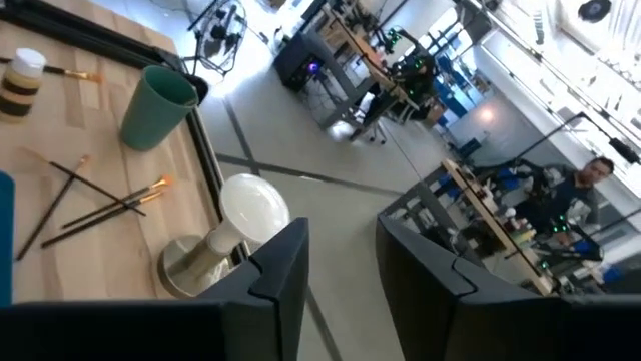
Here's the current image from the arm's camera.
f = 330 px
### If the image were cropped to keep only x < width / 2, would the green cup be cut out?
No

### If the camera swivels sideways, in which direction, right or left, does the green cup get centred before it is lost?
Left

